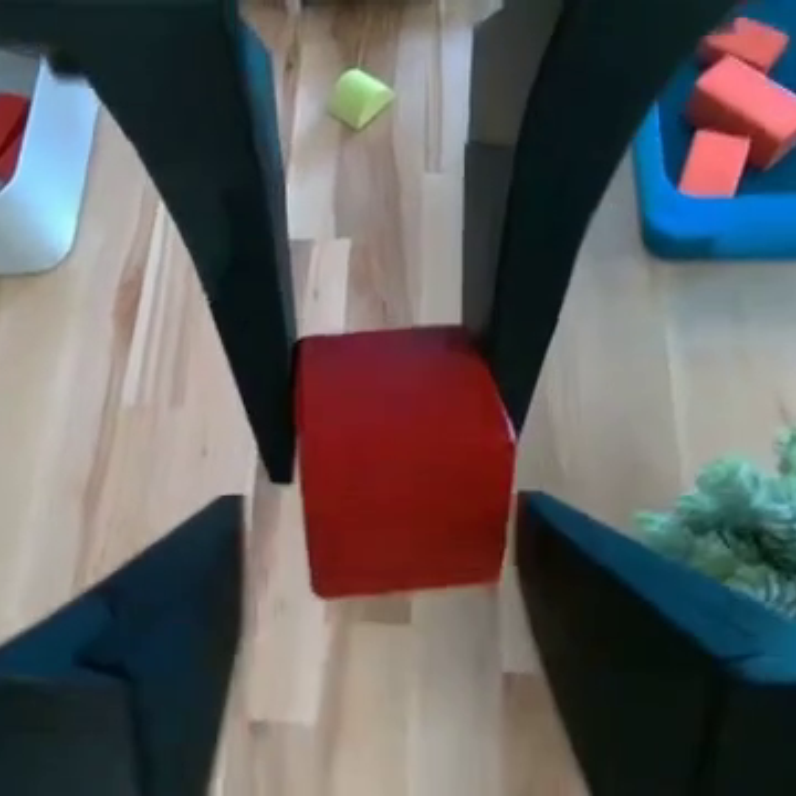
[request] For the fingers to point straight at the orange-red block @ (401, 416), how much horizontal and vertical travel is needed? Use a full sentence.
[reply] You point straight at the orange-red block @ (401, 416) after moving 0.1cm right and 1.8cm up.
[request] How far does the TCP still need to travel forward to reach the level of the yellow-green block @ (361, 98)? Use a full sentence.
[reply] The forward offset of the yellow-green block @ (361, 98) from the gripper's fingertips along the approach axis is 41.6cm.
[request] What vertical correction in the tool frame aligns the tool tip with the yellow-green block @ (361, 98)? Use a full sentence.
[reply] On the wrist cam picture, the yellow-green block @ (361, 98) is away from where the fingers aim, vertically, by 7.5cm up.
